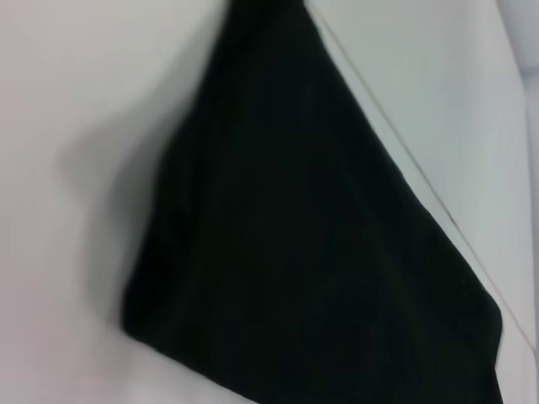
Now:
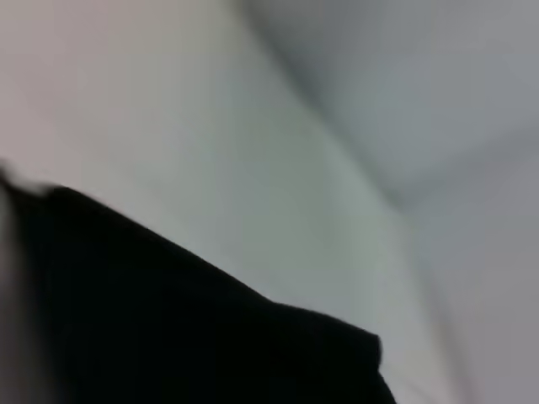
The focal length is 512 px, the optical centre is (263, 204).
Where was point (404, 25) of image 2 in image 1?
out of view
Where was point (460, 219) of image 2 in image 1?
out of view
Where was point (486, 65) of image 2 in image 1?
out of view
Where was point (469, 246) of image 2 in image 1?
out of view
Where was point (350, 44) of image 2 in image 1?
out of view
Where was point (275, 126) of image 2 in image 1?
out of view
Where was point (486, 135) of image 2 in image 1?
out of view
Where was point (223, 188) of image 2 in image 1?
out of view
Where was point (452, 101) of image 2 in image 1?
out of view
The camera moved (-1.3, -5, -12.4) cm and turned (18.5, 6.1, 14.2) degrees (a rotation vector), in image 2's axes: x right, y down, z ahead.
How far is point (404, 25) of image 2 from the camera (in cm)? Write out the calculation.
Match in image 1: out of view, so can't triangulate
Depth by eye ≈ 97.4 cm
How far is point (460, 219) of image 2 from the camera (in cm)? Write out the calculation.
Match in image 1: out of view, so can't triangulate
Depth by eye ≈ 128.6 cm
